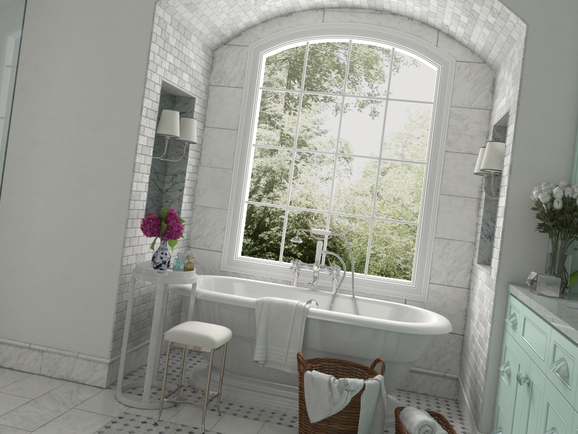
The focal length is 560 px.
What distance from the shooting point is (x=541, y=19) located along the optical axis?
3.39 meters

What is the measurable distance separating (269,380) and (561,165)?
245 cm

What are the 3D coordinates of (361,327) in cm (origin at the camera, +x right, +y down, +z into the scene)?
(48, 74, 379)

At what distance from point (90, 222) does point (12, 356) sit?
1.15 meters

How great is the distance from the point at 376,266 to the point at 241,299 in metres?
6.23

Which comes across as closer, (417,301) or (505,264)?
(505,264)

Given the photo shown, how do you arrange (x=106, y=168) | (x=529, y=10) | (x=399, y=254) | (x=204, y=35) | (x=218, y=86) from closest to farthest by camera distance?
(x=529, y=10) → (x=106, y=168) → (x=204, y=35) → (x=218, y=86) → (x=399, y=254)

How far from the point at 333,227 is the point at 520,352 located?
23.2 ft

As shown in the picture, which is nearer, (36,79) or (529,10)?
(529,10)

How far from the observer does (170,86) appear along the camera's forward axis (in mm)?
4427

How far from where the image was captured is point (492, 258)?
369cm

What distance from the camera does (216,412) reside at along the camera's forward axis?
3831 millimetres

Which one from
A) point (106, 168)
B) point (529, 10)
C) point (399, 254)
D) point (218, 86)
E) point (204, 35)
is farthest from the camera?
point (399, 254)

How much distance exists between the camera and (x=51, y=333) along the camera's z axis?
13.4ft

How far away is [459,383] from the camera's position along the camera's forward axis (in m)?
4.66

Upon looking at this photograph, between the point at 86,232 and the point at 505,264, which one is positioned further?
the point at 86,232

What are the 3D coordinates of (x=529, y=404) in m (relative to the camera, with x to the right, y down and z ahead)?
(1.13, 0.88, 2.67)

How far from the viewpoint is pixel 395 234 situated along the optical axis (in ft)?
32.1

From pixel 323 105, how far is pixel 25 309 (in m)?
6.95

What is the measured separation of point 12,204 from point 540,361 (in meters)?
3.64

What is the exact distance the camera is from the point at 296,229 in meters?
10.1

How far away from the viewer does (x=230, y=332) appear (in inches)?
146

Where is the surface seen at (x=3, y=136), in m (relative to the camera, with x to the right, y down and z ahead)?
(-1.41, -0.40, 2.76)
